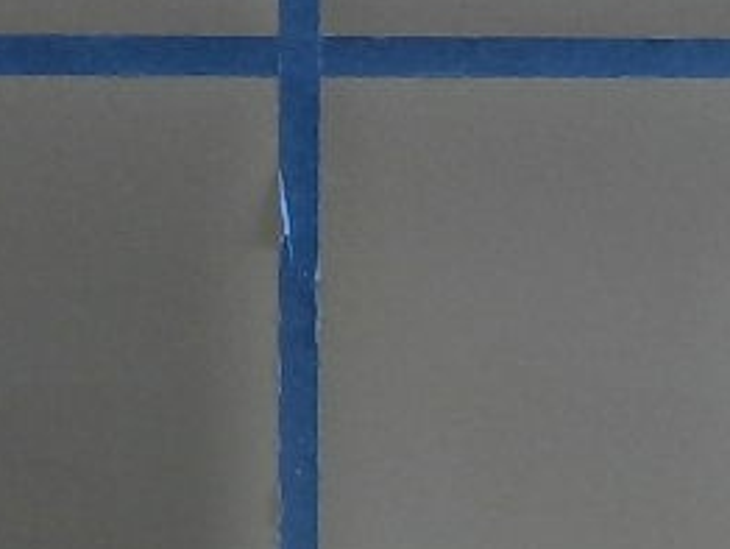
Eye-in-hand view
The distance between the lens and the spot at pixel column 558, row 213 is 31.6 cm.
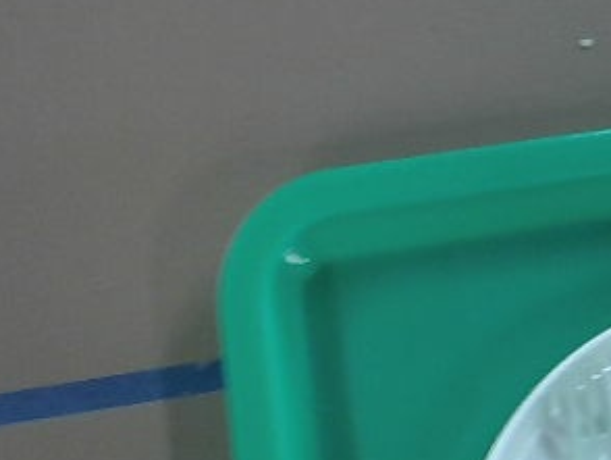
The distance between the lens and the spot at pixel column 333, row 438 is 31.4 cm.
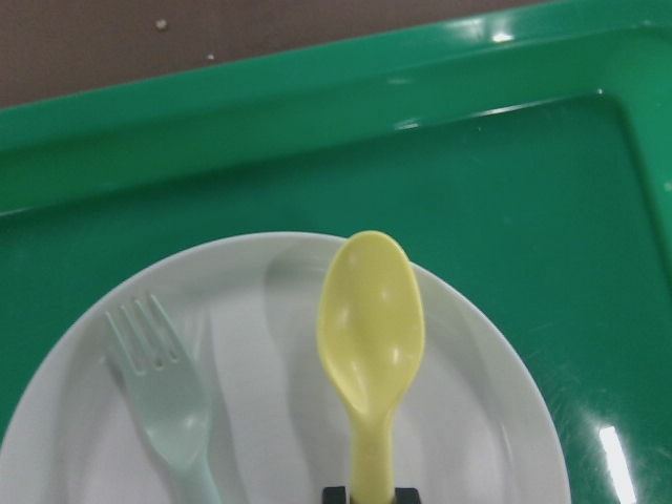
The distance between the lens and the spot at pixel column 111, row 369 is 18.1 cm.
